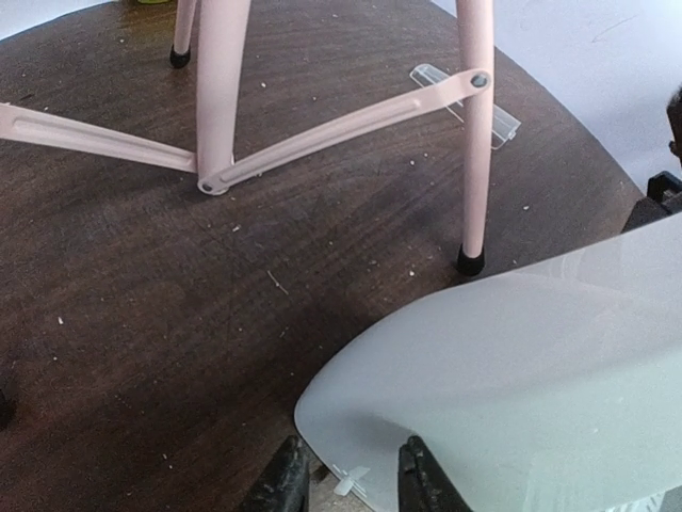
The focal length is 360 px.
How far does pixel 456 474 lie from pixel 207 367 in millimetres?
132

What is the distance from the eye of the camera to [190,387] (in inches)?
6.41

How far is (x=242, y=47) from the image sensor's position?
0.122 m

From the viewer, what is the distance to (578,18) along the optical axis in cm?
46.1

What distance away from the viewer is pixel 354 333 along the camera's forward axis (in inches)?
8.10

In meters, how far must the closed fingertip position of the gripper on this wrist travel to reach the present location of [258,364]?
0.100

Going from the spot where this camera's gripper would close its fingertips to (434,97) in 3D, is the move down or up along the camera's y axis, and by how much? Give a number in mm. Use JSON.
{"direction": "up", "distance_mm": 118}

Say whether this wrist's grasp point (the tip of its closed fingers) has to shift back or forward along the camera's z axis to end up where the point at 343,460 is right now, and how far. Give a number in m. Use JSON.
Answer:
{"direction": "forward", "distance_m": 0.051}

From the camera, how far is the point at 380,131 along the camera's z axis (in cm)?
30.3

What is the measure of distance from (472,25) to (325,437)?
0.570 ft

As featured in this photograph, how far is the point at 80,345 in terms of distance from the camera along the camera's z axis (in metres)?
0.152

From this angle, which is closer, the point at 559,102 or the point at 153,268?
the point at 153,268

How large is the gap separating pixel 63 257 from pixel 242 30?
0.165 metres

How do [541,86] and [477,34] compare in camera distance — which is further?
[541,86]

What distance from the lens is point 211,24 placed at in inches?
4.13

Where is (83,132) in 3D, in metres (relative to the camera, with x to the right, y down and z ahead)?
(-0.099, -0.050, 0.101)

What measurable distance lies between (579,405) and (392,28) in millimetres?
538

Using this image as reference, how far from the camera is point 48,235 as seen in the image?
0.170m

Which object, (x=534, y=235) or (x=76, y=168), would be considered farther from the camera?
(x=534, y=235)

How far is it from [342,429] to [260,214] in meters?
0.146

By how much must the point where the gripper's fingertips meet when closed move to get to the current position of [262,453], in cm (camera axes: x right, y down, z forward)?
(-4.5, 4.0, 6.5)

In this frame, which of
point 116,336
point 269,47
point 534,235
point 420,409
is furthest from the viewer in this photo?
point 269,47

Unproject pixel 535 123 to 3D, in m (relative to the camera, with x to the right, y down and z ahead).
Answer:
(0.260, -0.201, 0.432)

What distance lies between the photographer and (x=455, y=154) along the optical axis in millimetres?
323

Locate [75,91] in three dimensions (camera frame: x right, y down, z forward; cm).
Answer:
(-24.4, -15.5, 22.7)

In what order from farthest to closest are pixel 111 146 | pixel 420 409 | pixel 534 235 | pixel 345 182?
pixel 534 235 → pixel 345 182 → pixel 111 146 → pixel 420 409

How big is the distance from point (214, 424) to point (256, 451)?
0.98 inches
